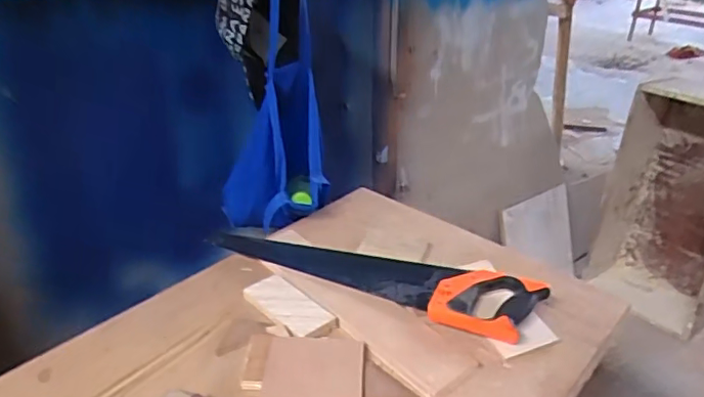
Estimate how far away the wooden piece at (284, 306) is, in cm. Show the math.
Opposite edges: (254, 283), (326, 334)
Physical size ≈ 12.4 cm
Size in pixels = √((326 - 254)² + (334 - 283)²) = 88 px
Focal length ≈ 580 px
Depth = focal length × physical size / size in pixels = 580 × 12.4 / 88 = 81.7 cm
